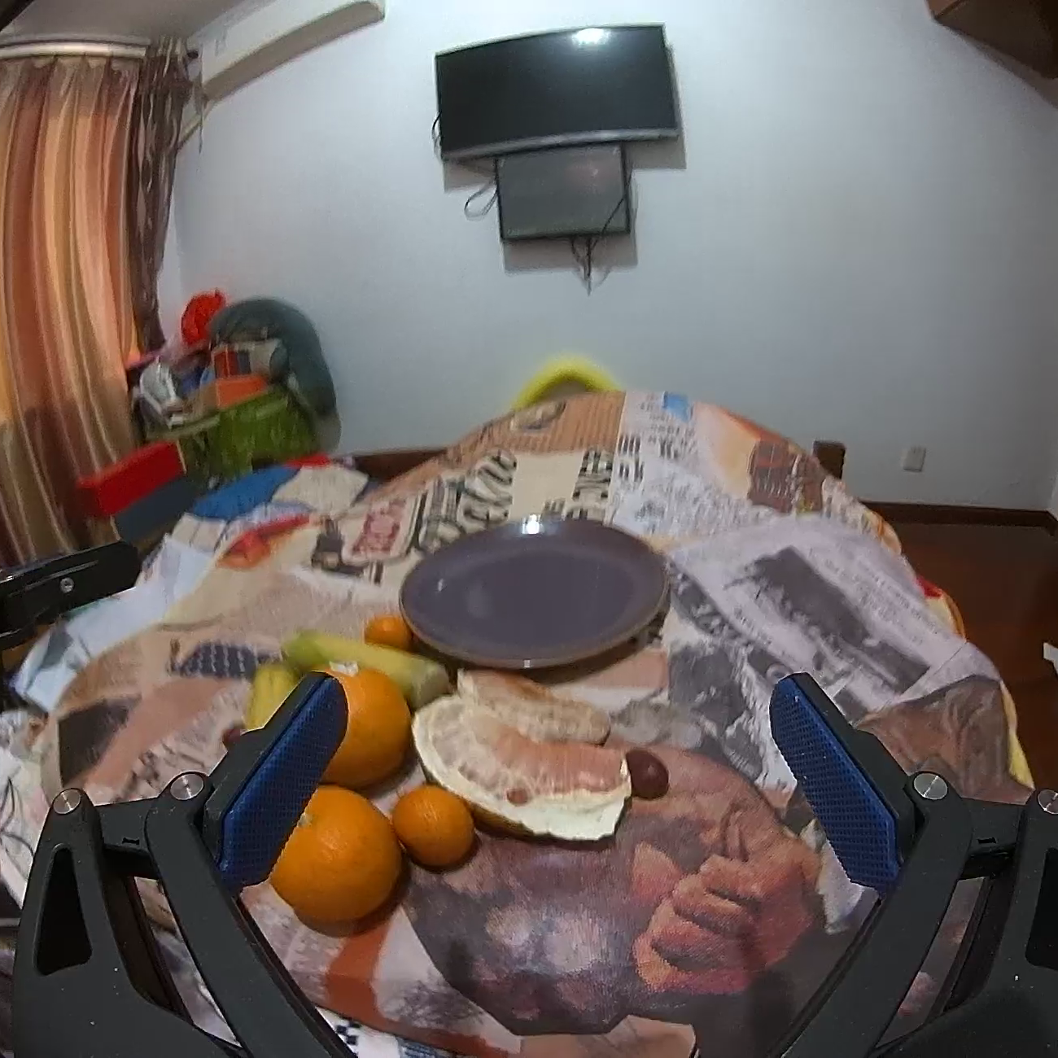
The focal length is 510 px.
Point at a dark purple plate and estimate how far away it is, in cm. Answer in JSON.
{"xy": [534, 599], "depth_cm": 36.3}
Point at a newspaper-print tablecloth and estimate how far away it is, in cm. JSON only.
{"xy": [817, 570], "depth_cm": 38.5}
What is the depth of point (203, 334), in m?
1.52
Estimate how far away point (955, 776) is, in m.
0.20
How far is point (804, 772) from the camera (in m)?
0.09
